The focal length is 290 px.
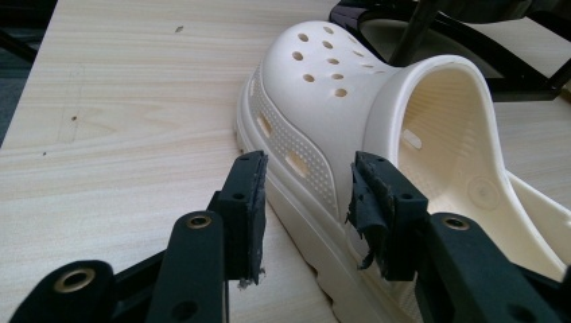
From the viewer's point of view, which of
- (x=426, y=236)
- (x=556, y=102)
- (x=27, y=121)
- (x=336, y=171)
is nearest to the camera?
(x=426, y=236)

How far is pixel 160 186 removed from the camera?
175mm

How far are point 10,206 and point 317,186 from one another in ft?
0.518

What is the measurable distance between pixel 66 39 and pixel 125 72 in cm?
6.7

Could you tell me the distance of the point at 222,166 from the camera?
0.194m

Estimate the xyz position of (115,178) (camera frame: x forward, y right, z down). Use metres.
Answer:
(0.172, -0.101, 0.010)

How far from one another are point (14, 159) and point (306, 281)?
18.1 centimetres

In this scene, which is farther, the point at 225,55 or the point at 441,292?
the point at 225,55

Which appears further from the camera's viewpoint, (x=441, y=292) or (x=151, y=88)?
(x=151, y=88)

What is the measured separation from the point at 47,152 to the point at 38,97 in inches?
2.19

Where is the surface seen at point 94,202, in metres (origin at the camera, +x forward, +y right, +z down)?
(0.160, -0.105, 0.022)

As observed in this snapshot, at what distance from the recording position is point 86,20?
0.274 m

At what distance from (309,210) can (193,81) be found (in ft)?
0.533

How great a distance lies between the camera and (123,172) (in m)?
0.176

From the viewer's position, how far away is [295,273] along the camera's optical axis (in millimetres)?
156

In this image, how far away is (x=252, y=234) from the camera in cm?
7.6

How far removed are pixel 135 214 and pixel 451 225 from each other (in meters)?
0.153

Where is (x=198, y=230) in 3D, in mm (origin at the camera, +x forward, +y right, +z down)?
(67, -20, 16)

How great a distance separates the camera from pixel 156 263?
66 millimetres

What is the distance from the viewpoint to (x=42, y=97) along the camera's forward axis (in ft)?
0.663

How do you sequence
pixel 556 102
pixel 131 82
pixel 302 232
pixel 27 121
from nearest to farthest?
pixel 302 232, pixel 27 121, pixel 131 82, pixel 556 102

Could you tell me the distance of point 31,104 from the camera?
0.196 meters

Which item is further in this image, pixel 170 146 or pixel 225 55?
pixel 225 55
